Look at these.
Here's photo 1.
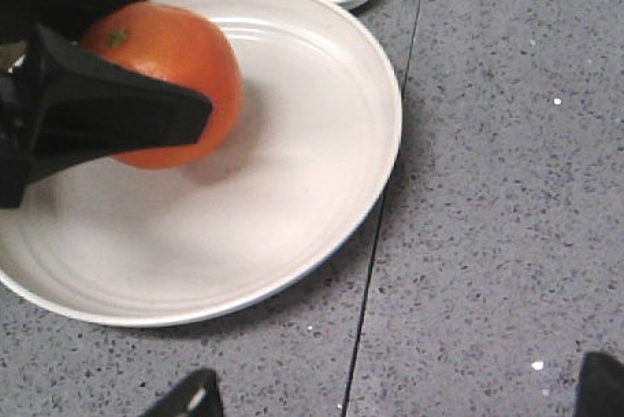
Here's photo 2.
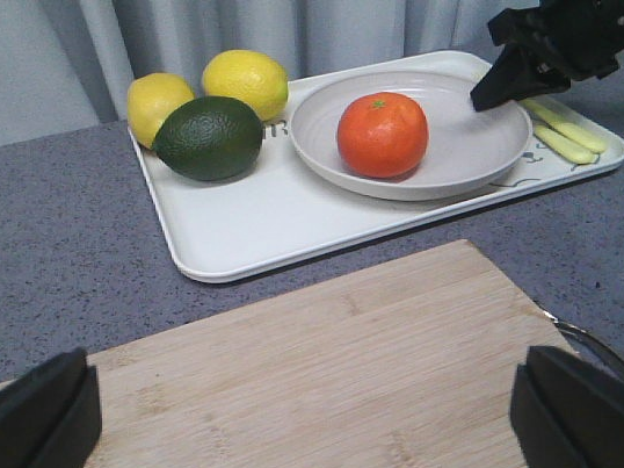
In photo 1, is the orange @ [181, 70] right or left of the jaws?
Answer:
left
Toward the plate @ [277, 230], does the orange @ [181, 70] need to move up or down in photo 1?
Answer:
down
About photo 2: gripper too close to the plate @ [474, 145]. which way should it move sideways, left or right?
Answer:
left
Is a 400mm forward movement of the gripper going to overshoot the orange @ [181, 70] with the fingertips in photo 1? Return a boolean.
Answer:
True
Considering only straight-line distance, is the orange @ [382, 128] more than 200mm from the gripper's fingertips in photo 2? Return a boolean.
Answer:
True
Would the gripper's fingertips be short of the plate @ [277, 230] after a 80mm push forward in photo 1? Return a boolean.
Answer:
True
